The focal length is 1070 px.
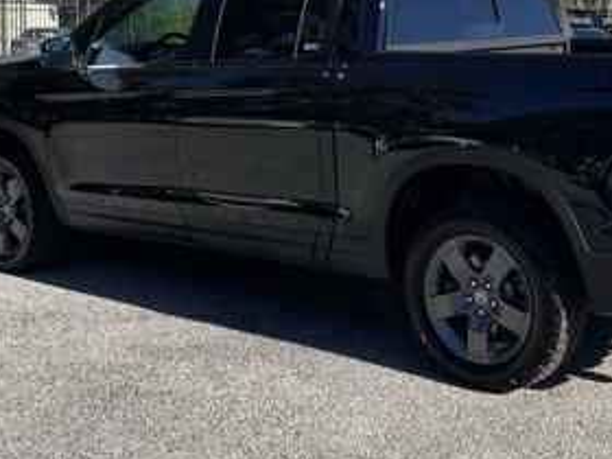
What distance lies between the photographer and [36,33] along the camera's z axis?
27992 mm

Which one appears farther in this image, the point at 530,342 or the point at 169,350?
the point at 169,350

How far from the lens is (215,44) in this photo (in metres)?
5.11

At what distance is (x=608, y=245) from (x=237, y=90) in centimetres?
192

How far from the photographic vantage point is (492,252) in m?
4.14

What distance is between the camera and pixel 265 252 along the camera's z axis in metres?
4.97

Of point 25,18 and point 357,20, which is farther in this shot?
point 25,18

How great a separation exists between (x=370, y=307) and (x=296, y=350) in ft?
2.57

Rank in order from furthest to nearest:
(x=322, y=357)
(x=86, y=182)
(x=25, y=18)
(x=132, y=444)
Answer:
(x=25, y=18) → (x=86, y=182) → (x=322, y=357) → (x=132, y=444)

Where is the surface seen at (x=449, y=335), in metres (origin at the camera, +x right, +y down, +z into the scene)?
(0.58, 0.42, 4.32)

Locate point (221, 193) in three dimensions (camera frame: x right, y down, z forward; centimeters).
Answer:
(-39, -17, 506)

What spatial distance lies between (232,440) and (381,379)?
79cm

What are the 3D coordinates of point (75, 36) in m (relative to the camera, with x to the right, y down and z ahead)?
(-1.23, -1.04, 5.81)

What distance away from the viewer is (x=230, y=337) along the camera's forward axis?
5.03 m

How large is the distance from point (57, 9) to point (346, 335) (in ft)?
106

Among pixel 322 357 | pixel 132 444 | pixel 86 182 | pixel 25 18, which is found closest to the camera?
pixel 132 444

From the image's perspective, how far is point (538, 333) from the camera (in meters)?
4.03

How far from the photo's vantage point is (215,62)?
5063 mm

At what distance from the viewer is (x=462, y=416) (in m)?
4.04

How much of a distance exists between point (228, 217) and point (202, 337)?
0.56 meters

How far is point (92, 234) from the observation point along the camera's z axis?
609 centimetres

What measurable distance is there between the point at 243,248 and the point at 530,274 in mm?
1556

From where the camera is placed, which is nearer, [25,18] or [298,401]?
[298,401]
